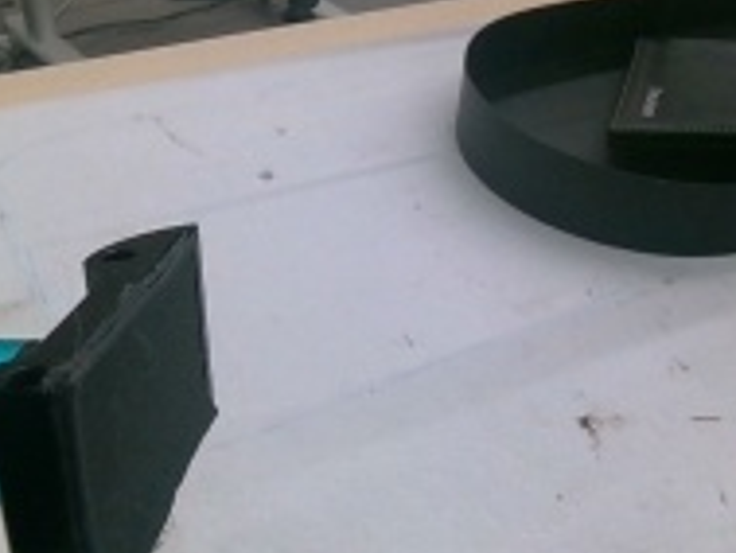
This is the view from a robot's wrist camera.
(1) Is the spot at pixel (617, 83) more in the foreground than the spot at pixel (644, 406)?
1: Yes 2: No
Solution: 2: No
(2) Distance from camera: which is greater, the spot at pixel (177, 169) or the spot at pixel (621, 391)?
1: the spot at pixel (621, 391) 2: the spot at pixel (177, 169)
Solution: 2: the spot at pixel (177, 169)
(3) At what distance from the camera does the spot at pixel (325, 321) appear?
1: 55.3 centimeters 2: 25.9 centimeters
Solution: 2: 25.9 centimeters
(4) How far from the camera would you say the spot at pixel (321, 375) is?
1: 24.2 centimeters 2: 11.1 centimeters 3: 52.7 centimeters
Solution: 1: 24.2 centimeters
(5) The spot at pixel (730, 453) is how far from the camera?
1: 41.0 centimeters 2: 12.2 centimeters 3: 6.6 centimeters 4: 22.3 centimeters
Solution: 4: 22.3 centimeters
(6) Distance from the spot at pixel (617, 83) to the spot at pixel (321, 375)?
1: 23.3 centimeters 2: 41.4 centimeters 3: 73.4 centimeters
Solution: 1: 23.3 centimeters
